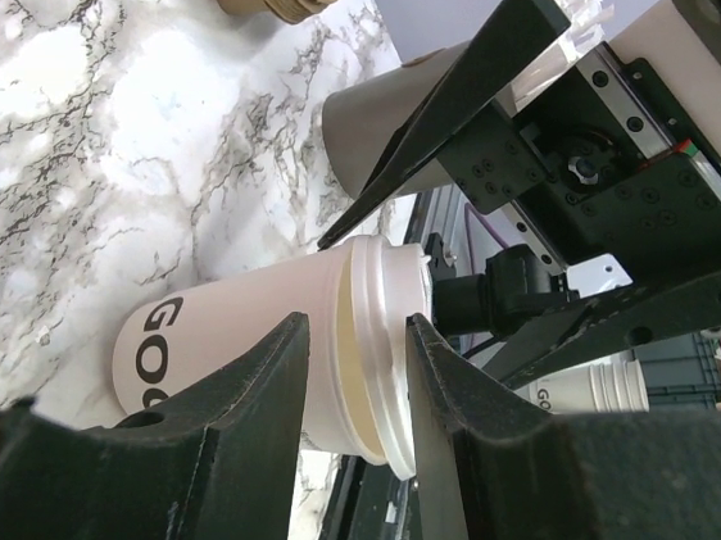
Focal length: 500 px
> Estimate, in the real 3D scene, the distance from pixel (329, 293) to pixel (40, 76).
16.6 cm
> How far is pixel (255, 202) from pixel (226, 373)?
24.4 cm
> Check: pixel (399, 494) nearer than 100 cm to camera?
yes
